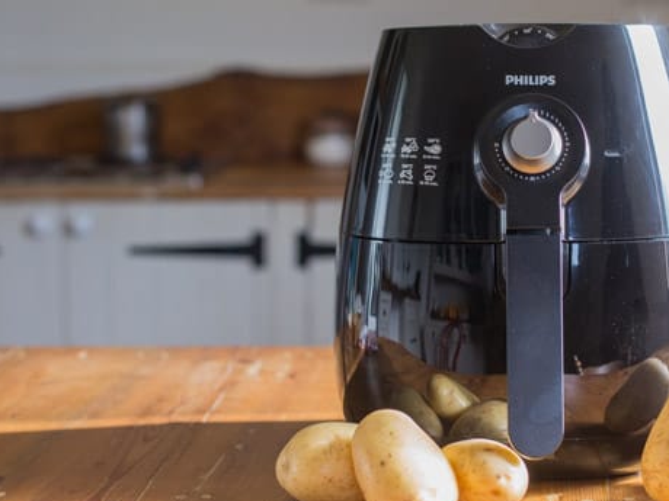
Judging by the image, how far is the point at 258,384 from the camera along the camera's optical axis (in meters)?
1.04

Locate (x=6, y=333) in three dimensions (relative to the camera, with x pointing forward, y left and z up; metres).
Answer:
(3.09, 0.71, -0.18)

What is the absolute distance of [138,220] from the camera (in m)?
3.04

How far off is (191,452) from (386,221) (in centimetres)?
19

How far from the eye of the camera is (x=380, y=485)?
2.30ft

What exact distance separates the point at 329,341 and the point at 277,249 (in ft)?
0.82

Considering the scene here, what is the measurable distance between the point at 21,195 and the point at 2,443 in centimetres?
220

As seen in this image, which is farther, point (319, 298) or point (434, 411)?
point (319, 298)

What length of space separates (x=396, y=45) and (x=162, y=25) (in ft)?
9.63

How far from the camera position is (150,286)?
3.06m

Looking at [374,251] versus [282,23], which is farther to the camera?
[282,23]

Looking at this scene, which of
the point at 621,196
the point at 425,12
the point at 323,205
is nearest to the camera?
the point at 621,196

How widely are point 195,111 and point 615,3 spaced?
1.11 metres

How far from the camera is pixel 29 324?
121 inches

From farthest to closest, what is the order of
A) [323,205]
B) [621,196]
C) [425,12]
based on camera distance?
[425,12], [323,205], [621,196]

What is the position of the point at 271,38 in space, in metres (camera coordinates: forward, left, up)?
(3.67, 0.16, 0.55)

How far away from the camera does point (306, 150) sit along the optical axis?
3575 millimetres

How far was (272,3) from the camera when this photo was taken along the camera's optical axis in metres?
3.66

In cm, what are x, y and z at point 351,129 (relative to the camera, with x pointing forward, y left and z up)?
(353, -4, 30)

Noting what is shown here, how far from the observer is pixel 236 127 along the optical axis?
12.0ft

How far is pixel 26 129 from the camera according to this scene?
369 cm

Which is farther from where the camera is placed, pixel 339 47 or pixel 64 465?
pixel 339 47

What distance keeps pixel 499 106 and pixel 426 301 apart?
4.6 inches
